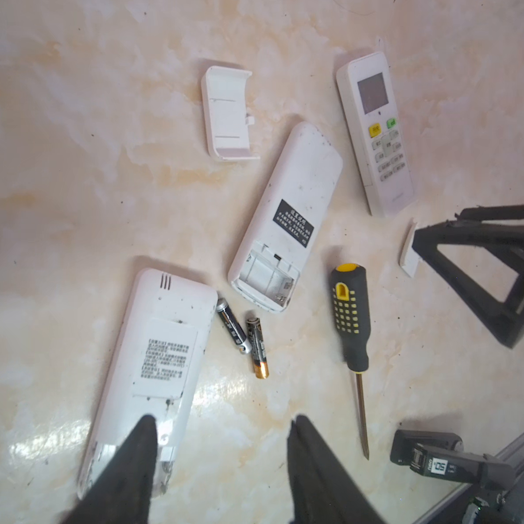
Okay, and how long is the opened remote at 287,214? Measure in metres. Answer in a sentence. Answer: In real life, the opened remote at 287,214 is about 0.132 metres long.
Give the pixel coordinates of a screwdriver. Answer: 348,315
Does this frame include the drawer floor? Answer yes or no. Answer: No.
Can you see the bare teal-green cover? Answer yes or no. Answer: No.
Locate a face-down remote with one point. Answer: 162,347
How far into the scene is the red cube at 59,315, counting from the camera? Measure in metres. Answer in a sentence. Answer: The camera can't see the red cube from here.
Give a pixel on any battery cover, and its distance along the optical axis in metres. Answer: 227,112, 0.205 metres
